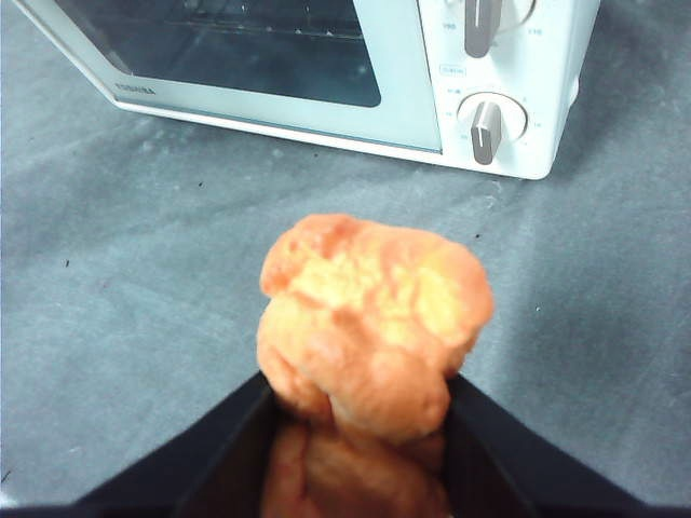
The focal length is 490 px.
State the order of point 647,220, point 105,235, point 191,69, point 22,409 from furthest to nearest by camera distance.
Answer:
1. point 191,69
2. point 105,235
3. point 22,409
4. point 647,220

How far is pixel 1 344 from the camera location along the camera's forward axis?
38.0 centimetres

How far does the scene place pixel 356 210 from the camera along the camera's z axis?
1.151 feet

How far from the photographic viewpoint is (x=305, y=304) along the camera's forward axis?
0.100 m

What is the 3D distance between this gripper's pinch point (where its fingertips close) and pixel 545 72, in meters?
0.175

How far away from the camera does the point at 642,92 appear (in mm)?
334

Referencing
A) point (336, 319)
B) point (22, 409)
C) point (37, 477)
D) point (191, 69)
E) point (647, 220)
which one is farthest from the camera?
point (191, 69)

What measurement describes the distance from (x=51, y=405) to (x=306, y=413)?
325mm

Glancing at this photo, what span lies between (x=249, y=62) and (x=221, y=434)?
39.3 cm

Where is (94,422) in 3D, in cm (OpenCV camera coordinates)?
(-17.5, 11.2, 33.0)

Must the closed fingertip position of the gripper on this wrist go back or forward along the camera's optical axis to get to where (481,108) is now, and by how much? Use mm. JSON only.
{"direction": "forward", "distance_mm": 124}

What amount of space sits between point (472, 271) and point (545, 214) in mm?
232

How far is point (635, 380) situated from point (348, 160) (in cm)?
23.7

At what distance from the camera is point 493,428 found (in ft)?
0.281

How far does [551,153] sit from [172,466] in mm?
258

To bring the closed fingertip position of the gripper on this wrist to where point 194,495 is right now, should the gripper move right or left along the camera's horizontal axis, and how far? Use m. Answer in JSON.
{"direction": "left", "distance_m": 0.024}

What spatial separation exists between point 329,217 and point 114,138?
0.414m

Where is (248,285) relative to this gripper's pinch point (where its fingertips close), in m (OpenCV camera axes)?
(-0.076, -0.010, 0.224)

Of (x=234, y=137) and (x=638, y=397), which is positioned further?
(x=234, y=137)

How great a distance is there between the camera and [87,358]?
35.4 centimetres

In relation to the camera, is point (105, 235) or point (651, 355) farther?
point (105, 235)

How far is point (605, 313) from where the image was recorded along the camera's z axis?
278mm

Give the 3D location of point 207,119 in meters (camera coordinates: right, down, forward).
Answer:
(-0.119, -0.113, 0.397)

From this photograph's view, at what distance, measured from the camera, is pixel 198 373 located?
32.7cm

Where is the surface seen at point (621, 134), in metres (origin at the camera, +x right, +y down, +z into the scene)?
(0.177, -0.082, 0.325)

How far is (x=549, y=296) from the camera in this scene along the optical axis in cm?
29.0

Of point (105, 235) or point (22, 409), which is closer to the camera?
point (22, 409)
